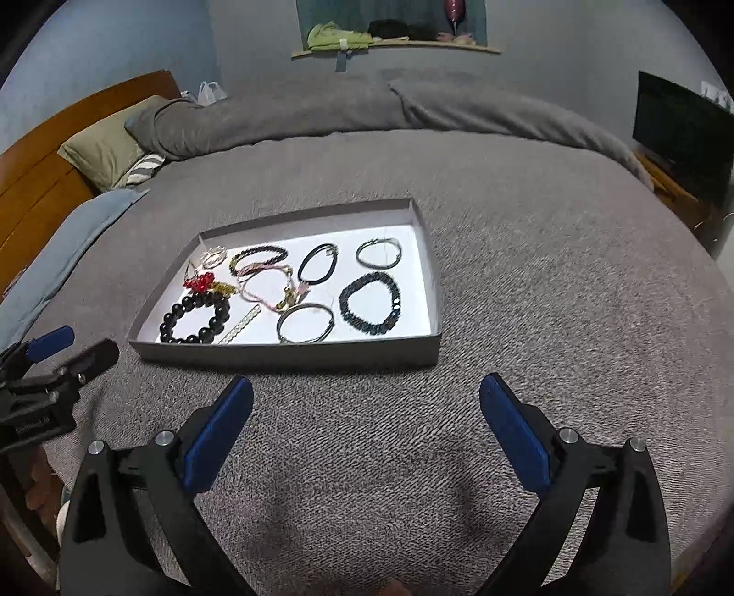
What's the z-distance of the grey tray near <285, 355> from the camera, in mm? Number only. 189
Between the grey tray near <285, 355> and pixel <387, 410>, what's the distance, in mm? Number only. 79
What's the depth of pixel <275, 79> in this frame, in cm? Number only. 168.1
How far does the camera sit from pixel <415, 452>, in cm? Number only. 15.3
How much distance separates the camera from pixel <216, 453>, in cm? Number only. 6.8
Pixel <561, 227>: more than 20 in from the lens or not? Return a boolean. False
